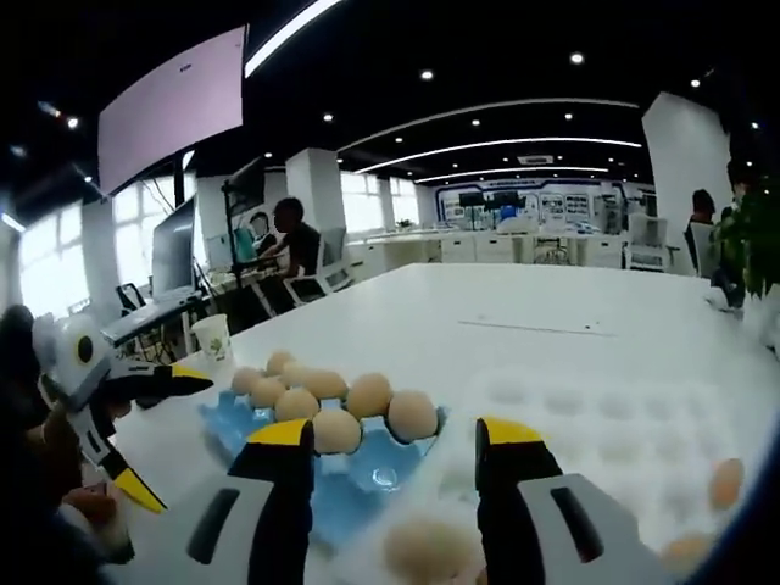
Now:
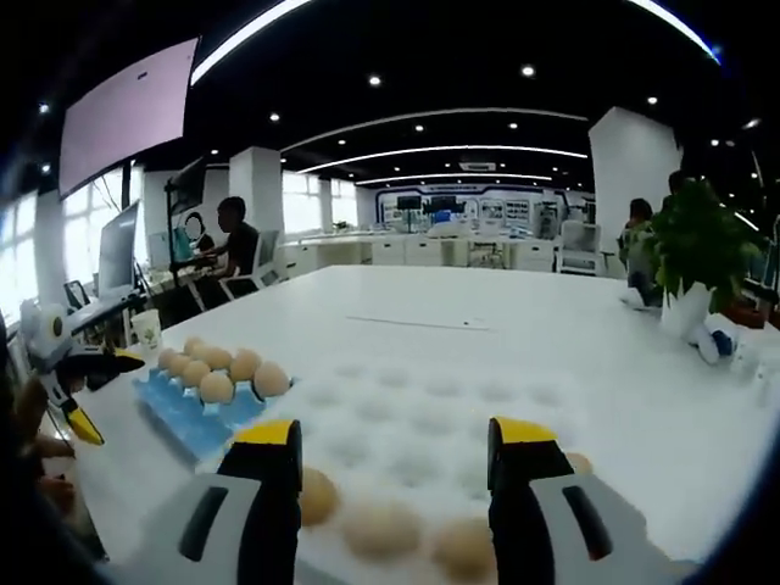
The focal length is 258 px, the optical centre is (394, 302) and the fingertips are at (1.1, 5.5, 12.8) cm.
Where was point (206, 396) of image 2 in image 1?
[323, 443]
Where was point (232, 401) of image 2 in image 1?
[360, 446]
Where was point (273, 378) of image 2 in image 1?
[415, 411]
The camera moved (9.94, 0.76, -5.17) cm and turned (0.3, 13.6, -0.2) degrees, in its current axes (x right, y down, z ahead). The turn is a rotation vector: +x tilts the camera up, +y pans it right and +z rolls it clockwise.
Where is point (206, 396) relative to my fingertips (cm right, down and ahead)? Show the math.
Same point in image 1: (323, 443)
Lens distortion: too large to triangulate
Depth ≈ 19.7 cm
Right of the camera ≈ -19.0 cm
Down from the camera ≈ 9.6 cm
From the fingertips = (right, down, depth) - fingertips = (-19.0, 9.6, 19.7) - (1.1, 5.5, 12.8) = (-20.1, 4.1, 6.9) cm
If I closed now, would that point be between the fingertips? no
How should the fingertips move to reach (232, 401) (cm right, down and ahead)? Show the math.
Same point in image 1: (360, 446)
Lens distortion: too large to triangulate
Depth ≈ 21.4 cm
Right of the camera ≈ -16.8 cm
Down from the camera ≈ 10.3 cm
From the fingertips = (right, down, depth) - fingertips = (-16.8, 10.3, 21.4) - (1.1, 5.5, 12.8) = (-17.9, 4.8, 8.6) cm
If I closed now, would that point be between the fingertips? no
